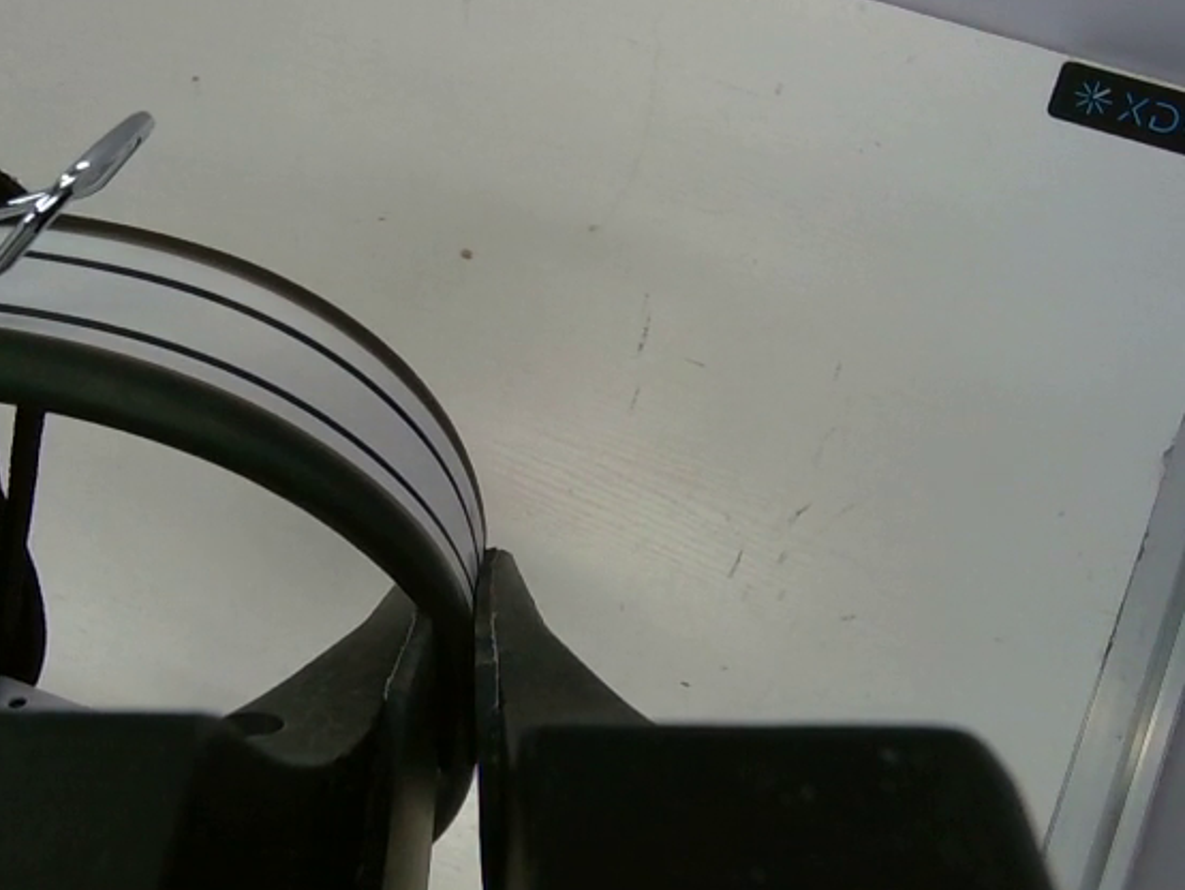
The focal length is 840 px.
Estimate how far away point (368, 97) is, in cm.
50.0
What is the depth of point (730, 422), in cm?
45.6
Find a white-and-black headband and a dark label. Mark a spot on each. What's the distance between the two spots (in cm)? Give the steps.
White-and-black headband: pixel (244, 347), depth ≈ 9.7 cm
Dark label: pixel (1117, 105), depth ≈ 45.2 cm
Gap across the image ≈ 41.1 cm
Depth gap = 45.2 - 9.7 = 35.5 cm
Total distance = √(gap across the image² + depth gap²) = √(41.1² + 35.5²) = 54.3 cm
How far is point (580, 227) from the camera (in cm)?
47.7
